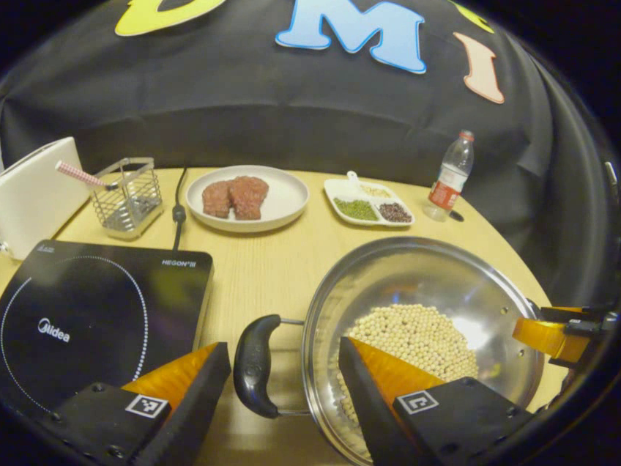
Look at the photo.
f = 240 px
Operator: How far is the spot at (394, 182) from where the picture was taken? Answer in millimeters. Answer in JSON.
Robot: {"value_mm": 572}
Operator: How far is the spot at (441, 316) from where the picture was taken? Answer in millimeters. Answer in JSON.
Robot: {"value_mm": 230}
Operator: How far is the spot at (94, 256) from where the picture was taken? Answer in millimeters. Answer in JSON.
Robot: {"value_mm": 167}
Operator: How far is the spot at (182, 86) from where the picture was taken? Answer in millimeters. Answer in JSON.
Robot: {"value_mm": 343}
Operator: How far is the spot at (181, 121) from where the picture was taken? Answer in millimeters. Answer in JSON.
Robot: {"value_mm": 395}
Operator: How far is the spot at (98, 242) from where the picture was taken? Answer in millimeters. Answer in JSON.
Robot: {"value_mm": 252}
